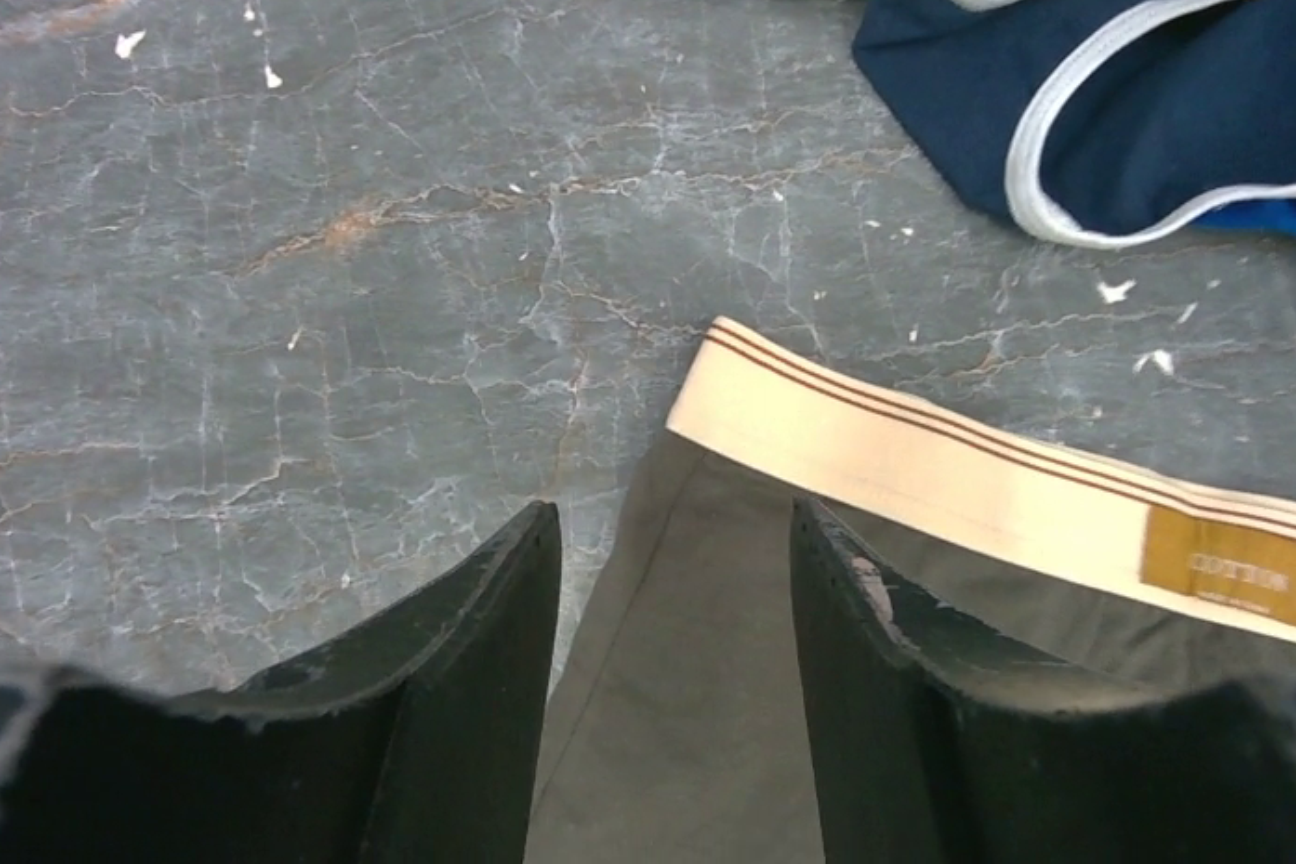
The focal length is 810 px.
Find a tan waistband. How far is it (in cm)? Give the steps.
Position in the image: (1293, 571)
Edge pixels: (1053, 574), (1090, 455)
Span in pixels = sqrt((1090 - 1053)^2 + (574 - 455)^2) = 125 px
Physical span ≈ 3.6 cm
Distance from the camera = focal length * physical span / span in pixels = 810 * 3.6 / 125 = 23.3 cm
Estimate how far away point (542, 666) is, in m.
0.13
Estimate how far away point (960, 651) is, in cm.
8.2
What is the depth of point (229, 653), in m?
0.22
